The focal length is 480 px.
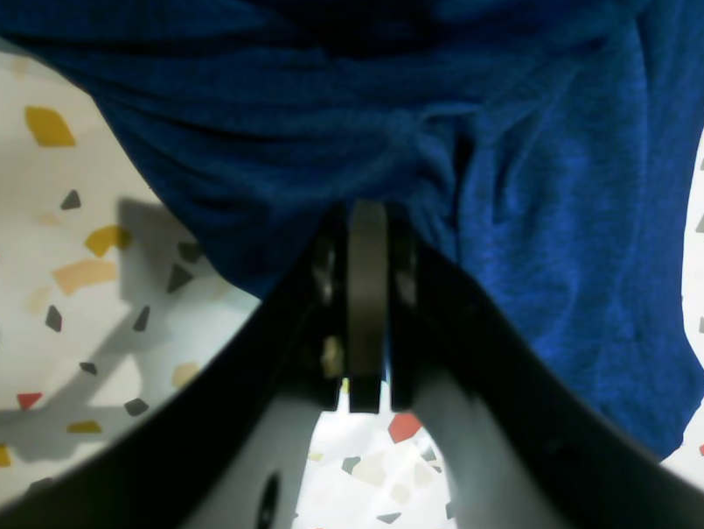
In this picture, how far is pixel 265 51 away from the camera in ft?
0.451

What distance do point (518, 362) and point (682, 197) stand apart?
0.468 ft

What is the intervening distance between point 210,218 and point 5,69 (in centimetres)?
6.4

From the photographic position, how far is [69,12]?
0.415 feet

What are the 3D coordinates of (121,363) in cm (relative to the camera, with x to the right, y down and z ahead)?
(-7.4, 3.2, 15.7)

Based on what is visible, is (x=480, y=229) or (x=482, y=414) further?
(x=480, y=229)

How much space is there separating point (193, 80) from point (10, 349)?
10.0 cm

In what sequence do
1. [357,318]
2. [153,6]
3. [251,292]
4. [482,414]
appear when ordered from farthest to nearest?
[251,292]
[153,6]
[357,318]
[482,414]

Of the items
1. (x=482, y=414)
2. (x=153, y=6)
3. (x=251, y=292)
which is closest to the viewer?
(x=482, y=414)

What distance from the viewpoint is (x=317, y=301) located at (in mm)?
84

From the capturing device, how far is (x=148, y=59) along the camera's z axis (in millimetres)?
133

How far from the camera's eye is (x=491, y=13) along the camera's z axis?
0.136 m

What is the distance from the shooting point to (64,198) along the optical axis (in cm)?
14.3

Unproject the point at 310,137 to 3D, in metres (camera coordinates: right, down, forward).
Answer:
(-0.012, -0.037, 0.142)

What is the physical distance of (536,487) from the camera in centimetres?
5.1

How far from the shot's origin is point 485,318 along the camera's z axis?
3.08 inches

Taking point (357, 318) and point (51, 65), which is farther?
point (51, 65)

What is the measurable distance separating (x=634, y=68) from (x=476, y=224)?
68mm

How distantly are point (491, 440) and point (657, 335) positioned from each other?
0.157 meters

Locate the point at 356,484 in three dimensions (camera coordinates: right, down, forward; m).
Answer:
(0.002, 0.085, 0.182)

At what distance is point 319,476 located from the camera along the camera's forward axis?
17.9 cm

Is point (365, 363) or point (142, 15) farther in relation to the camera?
point (142, 15)

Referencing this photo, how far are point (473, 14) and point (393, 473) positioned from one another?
0.160m
